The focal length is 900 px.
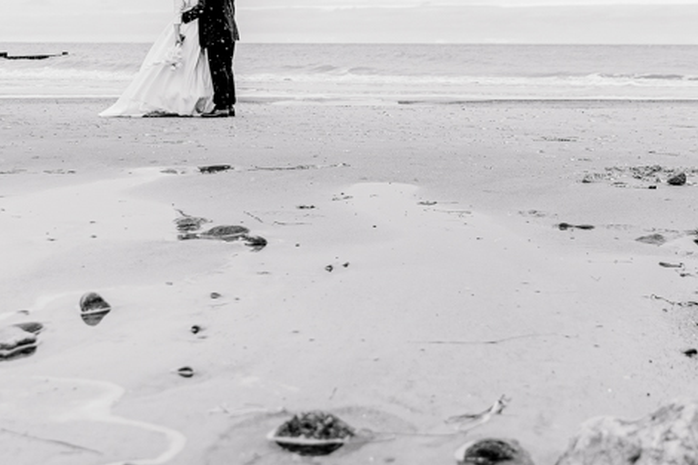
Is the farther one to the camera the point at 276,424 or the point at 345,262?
the point at 345,262

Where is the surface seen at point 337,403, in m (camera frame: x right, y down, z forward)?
(-0.03, 0.46, 2.50)

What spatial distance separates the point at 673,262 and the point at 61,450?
9.11 feet

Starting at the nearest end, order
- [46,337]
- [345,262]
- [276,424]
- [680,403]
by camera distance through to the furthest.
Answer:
[680,403], [276,424], [46,337], [345,262]

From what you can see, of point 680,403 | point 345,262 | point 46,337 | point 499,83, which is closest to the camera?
point 680,403

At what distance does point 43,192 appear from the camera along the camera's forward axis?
18.5 ft

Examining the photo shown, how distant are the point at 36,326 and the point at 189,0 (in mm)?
9099

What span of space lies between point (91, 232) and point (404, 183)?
2294 millimetres

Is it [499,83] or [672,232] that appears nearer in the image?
[672,232]

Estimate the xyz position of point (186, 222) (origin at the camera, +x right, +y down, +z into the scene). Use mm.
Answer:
(-850, -60, 4723)

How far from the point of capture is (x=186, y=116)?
37.2 ft

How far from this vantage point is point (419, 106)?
13.9 meters

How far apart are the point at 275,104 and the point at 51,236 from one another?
33.2 ft

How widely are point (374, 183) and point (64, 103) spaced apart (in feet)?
31.6

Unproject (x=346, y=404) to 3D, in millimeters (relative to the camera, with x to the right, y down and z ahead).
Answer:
(-7, 459, 2493)

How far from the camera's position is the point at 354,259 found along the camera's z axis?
4.00 meters

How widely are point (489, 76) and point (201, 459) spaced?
79.7 ft

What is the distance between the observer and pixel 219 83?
1154 centimetres

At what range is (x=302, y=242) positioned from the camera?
14.1 ft

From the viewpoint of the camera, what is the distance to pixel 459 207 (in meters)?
5.24

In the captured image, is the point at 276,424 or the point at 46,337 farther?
the point at 46,337

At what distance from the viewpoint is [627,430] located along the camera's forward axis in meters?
1.95

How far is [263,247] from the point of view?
165 inches
